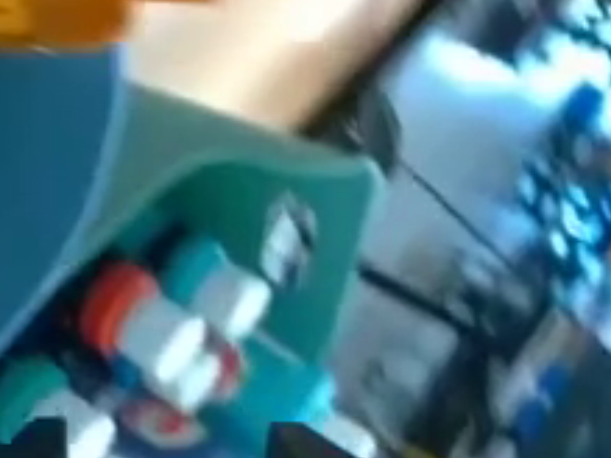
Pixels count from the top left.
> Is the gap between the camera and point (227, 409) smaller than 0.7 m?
yes
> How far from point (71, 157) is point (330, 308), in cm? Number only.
26.3
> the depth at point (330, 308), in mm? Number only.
418
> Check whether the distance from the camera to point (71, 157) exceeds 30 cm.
no
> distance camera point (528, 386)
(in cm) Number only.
278.6
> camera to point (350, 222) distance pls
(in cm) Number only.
37.4
